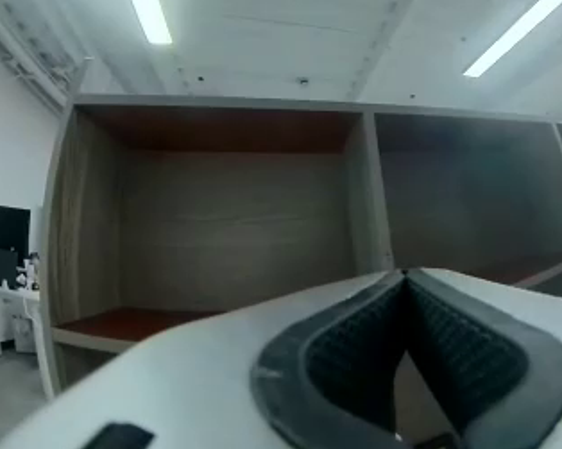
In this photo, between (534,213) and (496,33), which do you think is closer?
(534,213)

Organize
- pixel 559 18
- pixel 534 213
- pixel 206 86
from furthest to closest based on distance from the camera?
pixel 206 86
pixel 559 18
pixel 534 213

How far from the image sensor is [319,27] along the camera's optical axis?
189.4cm

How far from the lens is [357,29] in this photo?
1.85 meters

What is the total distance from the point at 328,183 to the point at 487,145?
0.28m

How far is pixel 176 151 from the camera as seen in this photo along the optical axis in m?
0.38

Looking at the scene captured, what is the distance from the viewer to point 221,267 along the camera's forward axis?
372mm

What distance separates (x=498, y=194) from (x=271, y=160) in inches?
15.24

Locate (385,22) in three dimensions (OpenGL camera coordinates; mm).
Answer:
(754, 1665, -1710)

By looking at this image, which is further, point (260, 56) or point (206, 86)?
point (206, 86)

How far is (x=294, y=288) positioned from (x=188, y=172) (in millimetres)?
202

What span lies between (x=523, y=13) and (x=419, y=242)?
203.1 cm

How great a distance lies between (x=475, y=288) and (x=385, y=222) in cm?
16.1

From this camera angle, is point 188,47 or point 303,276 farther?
point 188,47

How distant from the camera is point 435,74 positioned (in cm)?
230.0

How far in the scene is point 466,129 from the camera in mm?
281

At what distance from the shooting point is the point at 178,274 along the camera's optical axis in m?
0.37

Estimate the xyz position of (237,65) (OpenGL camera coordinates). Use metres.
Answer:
(-0.535, 1.514, -2.509)

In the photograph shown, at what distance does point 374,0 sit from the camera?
151.3 cm

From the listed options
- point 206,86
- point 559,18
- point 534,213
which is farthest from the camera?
point 206,86

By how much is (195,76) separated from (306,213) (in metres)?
2.95

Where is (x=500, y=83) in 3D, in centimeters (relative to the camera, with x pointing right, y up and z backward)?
(263.4, 167.1, -225.4)

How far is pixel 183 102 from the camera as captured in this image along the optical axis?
25.0 centimetres
